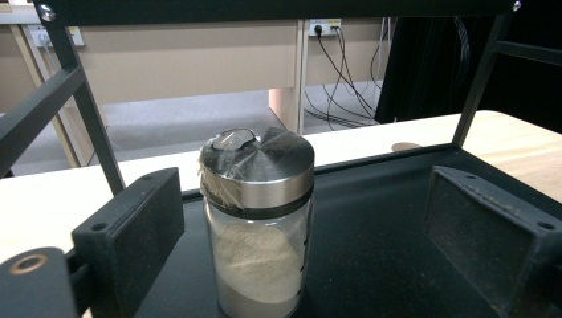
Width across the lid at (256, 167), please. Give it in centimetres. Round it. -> 5 centimetres
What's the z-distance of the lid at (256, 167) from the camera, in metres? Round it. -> 0.13 metres
